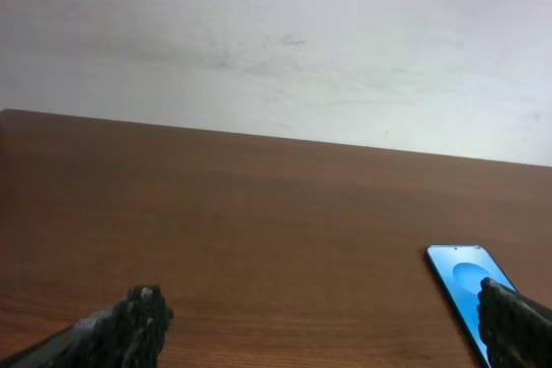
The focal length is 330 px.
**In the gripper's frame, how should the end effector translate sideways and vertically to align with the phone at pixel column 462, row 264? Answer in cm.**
Right 15.0cm, down 16.5cm

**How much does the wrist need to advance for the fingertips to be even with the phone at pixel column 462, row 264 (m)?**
0.217m

